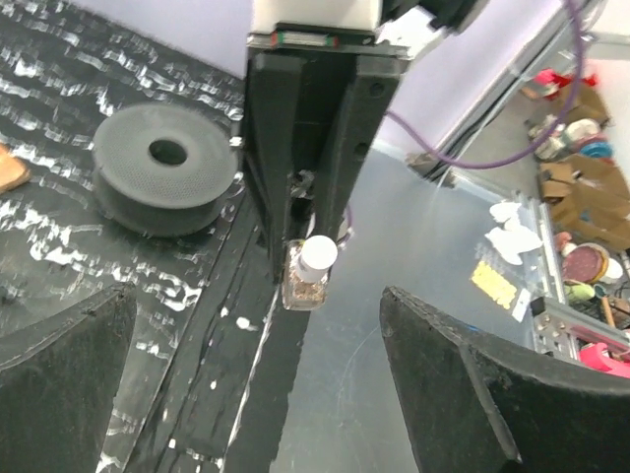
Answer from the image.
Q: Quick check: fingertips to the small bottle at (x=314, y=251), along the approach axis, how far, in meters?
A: Approx. 0.036 m.
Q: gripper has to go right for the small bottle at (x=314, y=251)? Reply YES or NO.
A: YES
